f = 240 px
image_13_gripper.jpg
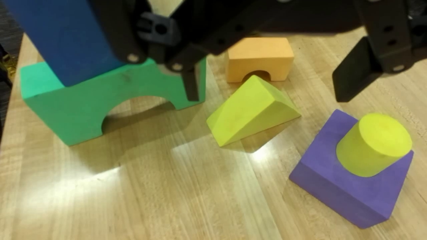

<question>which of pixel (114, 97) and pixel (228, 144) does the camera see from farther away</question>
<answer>Pixel (228, 144).</answer>
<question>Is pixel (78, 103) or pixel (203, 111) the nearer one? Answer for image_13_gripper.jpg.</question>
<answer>Pixel (78, 103).</answer>
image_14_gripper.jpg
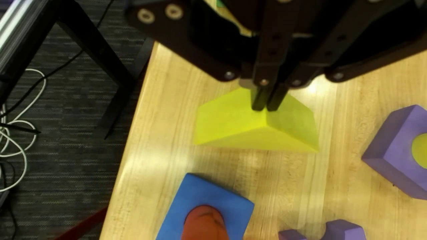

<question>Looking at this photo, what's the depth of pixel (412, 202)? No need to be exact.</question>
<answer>0.31 meters.</answer>
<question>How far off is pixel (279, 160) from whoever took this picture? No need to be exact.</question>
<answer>0.31 meters.</answer>
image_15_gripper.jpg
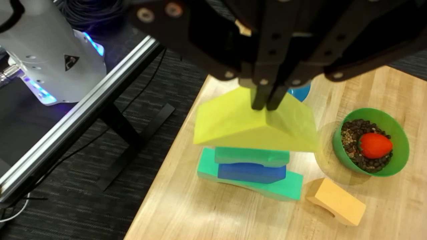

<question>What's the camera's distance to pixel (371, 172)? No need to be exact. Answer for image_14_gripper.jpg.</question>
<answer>0.31 meters.</answer>
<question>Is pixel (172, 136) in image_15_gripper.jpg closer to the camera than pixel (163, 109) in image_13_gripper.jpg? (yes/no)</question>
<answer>No.</answer>
